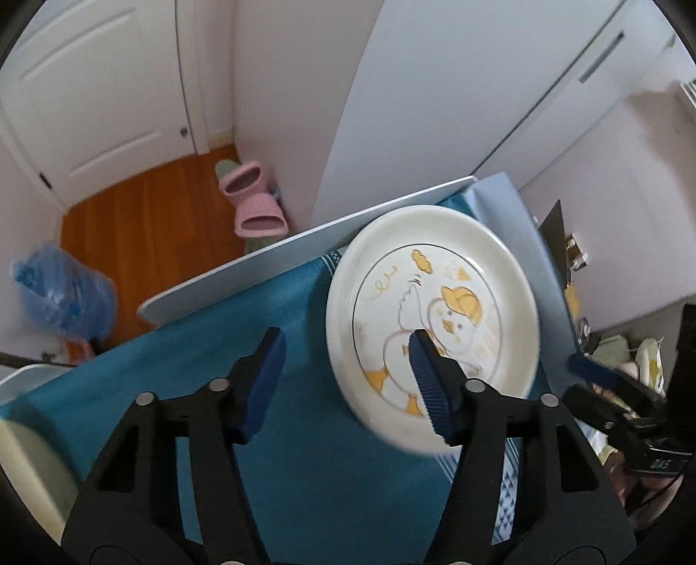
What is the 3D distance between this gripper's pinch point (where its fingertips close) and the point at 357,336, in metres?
0.023

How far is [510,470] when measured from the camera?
0.150 metres

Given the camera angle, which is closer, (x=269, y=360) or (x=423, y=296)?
(x=269, y=360)

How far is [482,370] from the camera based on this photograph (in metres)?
0.169

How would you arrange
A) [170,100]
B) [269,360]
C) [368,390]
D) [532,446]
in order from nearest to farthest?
[532,446] < [269,360] < [368,390] < [170,100]

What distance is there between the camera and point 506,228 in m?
0.189

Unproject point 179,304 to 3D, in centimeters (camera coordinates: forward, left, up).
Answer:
(12.1, 9.0, -1.3)

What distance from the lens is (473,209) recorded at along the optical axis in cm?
20.5

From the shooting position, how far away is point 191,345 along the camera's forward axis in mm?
132

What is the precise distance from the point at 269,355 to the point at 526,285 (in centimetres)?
19.0

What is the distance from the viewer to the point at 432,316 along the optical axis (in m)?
0.171

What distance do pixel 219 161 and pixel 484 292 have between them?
3.603 ft

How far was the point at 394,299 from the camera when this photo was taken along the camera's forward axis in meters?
0.166

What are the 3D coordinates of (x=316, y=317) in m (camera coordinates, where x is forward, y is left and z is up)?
(0.159, 0.019, -0.022)

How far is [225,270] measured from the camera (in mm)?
120

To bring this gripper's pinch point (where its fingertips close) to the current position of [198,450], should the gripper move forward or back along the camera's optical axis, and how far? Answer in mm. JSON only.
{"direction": "back", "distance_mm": 81}

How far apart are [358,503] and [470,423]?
114mm

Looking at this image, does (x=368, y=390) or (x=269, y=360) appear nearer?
(x=269, y=360)

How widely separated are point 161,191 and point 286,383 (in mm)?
1058

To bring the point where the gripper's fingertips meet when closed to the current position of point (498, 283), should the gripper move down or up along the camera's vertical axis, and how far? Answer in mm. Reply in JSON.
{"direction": "up", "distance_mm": 33}

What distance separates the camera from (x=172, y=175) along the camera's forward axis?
33.62 inches

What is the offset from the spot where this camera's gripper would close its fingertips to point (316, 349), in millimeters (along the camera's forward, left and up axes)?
(22, 18, -5)

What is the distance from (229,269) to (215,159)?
3.529 ft

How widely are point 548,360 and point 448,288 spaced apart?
5.31 inches

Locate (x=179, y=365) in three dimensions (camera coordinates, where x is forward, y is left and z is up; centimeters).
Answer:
(12.6, 9.7, -4.9)

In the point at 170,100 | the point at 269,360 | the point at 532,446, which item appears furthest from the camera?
the point at 170,100
